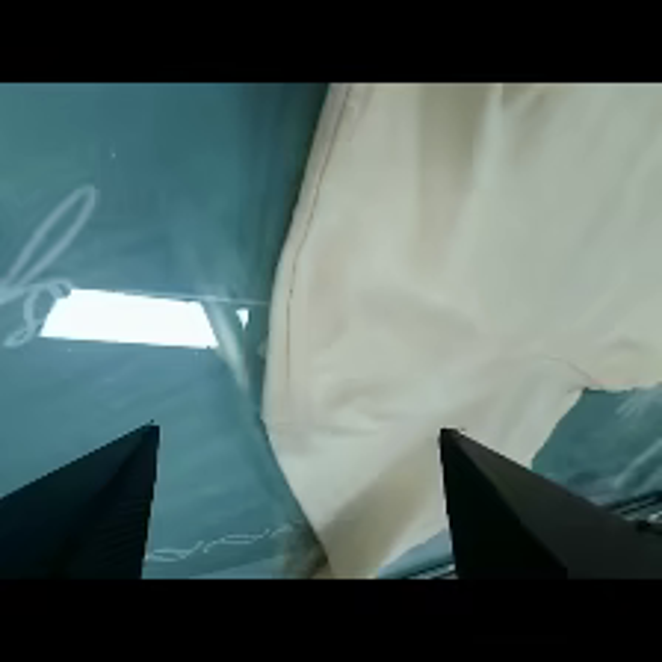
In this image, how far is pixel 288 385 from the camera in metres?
0.257

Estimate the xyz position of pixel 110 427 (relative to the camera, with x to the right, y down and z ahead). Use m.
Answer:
(-0.064, 0.027, 0.228)

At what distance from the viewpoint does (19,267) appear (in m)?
0.177

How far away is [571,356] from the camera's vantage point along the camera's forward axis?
0.383m

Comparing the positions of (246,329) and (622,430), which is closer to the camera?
(246,329)

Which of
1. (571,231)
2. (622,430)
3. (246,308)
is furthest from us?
(622,430)

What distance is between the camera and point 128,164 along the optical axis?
6.81 inches

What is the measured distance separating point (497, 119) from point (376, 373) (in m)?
0.107

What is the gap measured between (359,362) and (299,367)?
0.096 feet

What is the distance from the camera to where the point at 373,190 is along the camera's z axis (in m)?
0.219

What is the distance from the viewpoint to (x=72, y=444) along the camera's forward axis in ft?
0.737

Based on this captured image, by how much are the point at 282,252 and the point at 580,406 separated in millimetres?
289

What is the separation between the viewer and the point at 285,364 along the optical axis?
249 millimetres

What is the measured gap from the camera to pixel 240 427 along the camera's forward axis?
266 millimetres

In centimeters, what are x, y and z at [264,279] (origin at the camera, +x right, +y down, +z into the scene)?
(-1.4, -2.0, 22.3)

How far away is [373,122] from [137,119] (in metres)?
0.069

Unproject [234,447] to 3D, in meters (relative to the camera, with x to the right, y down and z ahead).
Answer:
(-0.028, 0.040, 0.272)

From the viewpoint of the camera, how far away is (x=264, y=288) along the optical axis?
22.6 centimetres

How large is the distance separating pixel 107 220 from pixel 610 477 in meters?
0.524

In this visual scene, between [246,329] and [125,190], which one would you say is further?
[246,329]

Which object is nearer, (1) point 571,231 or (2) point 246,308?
(2) point 246,308

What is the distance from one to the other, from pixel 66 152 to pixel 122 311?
0.051 metres

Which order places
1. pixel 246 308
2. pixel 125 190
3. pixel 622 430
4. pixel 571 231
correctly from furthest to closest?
1. pixel 622 430
2. pixel 571 231
3. pixel 246 308
4. pixel 125 190
